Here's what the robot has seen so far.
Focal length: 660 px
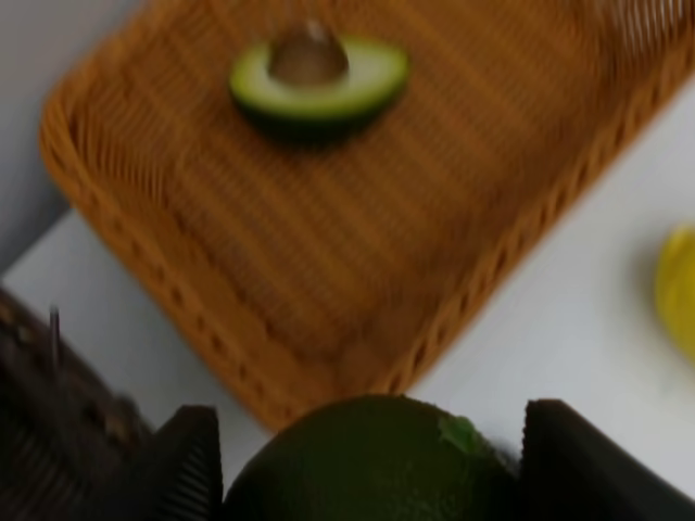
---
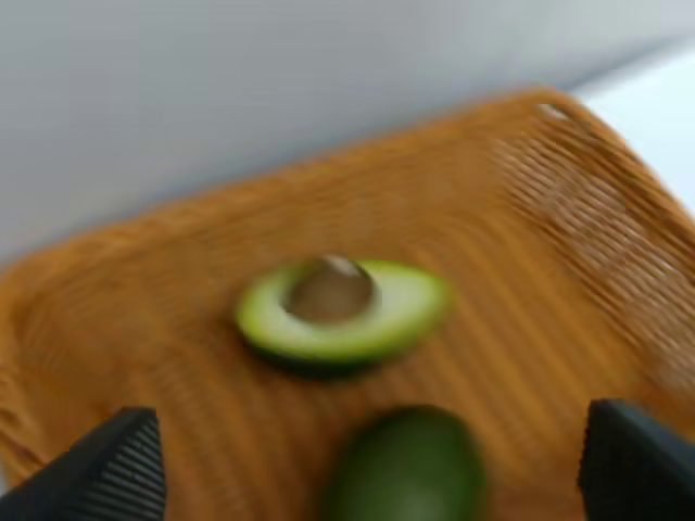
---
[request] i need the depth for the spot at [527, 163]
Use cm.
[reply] 39.4
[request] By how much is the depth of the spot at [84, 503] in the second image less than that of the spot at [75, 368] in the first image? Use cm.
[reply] 21.8
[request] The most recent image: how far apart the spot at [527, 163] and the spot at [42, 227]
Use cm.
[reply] 26.9
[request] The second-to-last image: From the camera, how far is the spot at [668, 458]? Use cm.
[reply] 32.5
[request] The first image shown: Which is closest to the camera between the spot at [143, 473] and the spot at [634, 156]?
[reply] spot at [143, 473]
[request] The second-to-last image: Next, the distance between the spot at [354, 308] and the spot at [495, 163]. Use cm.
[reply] 12.2
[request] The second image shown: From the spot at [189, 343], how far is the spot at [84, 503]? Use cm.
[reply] 25.8
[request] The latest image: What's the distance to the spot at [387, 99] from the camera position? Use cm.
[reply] 39.0
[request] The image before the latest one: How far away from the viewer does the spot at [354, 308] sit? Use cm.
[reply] 36.1
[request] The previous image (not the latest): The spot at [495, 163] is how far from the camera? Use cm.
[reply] 38.9
